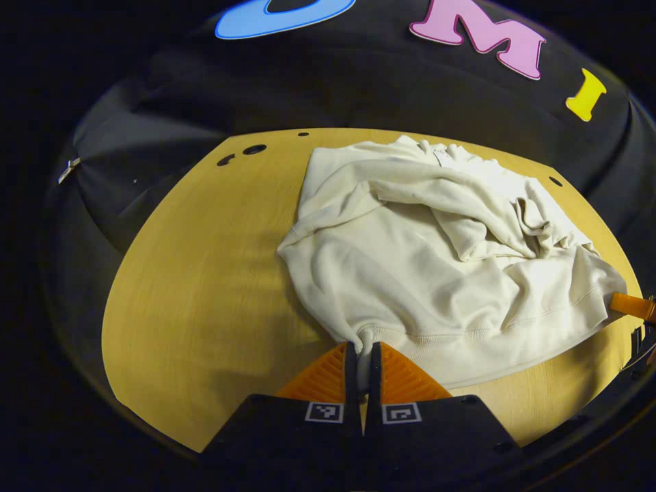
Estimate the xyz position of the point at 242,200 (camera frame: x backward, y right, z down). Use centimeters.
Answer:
(-31.9, -13.5, -7.9)

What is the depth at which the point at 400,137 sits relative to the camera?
1.393 ft

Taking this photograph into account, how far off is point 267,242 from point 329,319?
0.134 meters

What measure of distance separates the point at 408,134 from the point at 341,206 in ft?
1.338

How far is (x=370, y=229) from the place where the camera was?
0.784 feet

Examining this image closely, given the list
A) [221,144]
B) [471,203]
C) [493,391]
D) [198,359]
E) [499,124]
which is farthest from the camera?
[221,144]

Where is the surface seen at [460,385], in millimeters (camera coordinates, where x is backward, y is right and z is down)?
(-117, 100, 129)

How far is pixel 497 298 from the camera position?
0.499 ft

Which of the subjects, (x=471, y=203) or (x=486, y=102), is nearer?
(x=471, y=203)

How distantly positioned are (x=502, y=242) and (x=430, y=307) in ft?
0.447

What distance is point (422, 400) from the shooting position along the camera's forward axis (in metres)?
0.064

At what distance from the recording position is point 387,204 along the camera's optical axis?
0.262m

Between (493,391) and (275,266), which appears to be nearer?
(493,391)

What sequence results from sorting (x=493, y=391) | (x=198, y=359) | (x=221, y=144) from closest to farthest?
(x=493, y=391) < (x=198, y=359) < (x=221, y=144)

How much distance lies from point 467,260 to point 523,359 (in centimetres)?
13.5

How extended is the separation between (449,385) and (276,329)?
0.523 feet

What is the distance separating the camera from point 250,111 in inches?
17.63

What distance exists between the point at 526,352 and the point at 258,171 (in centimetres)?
48.4

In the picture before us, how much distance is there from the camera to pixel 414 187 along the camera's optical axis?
243 millimetres

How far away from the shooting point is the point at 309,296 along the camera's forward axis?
0.613 ft

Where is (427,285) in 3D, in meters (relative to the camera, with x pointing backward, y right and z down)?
(-0.183, 0.090, 0.041)

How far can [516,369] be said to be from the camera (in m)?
0.109
